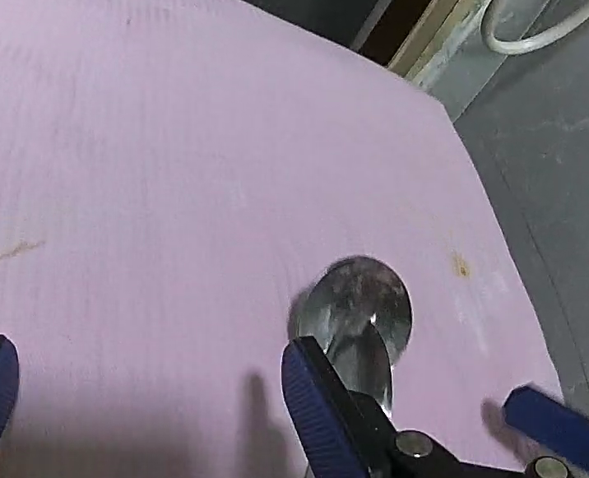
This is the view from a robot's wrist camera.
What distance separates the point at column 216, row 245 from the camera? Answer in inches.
It's roughly 6.4 in from the lens.
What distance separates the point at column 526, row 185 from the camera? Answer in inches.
It's roughly 27.7 in from the lens.
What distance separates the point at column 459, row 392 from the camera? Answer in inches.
It's roughly 7.4 in from the lens.
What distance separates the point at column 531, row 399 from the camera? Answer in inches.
It's roughly 6.8 in from the lens.
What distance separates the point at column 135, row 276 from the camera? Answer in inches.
It's roughly 5.5 in from the lens.
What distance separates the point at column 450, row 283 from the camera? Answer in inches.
It's roughly 8.8 in from the lens.
